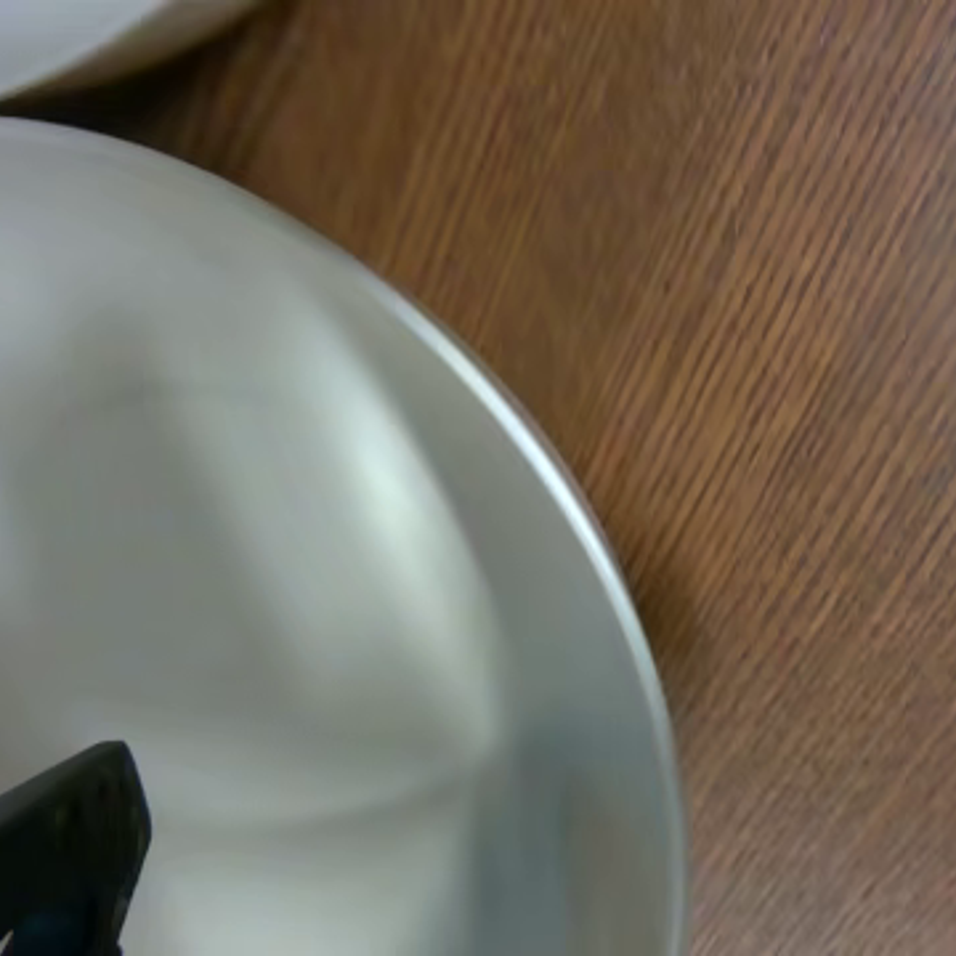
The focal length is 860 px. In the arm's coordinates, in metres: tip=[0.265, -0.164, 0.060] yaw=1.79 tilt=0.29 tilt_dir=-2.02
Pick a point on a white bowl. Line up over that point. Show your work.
White bowl: at (144, 500)
Where the gripper would land: (645, 570)
Gap right in the image ≈ -0.106 m
Gap up in the image ≈ 0.007 m
Image right, in the arm's axes = (cos(yaw), sin(yaw)) = (cos(1.79), sin(1.79)) = (-0.217, 0.976)
Image up, in the arm's axes = (-sin(yaw), cos(yaw)) = (-0.976, -0.217)
Move = gap right * image right + gap up * image up = -0.106 * (-0.217, 0.976) + 0.007 * (-0.976, -0.217) = (0.016, -0.105) m
New position = tip + move = (0.265, -0.164) + (0.016, -0.105) = (0.281, -0.269) m
Length of the move = sqrt(0.016^2 + (-0.105)^2) = 0.106 m
Lined up before moving (within 0.02 m)? 0.106 >= 0.02, so no
